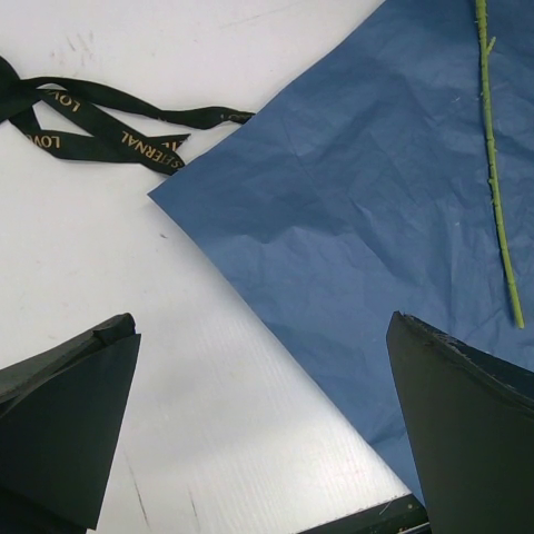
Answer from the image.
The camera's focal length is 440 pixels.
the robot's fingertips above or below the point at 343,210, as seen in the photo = below
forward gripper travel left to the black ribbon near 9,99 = 28.7 centimetres
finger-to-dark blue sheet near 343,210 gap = 24.4 centimetres
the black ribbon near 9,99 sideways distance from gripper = left: 23.2 centimetres
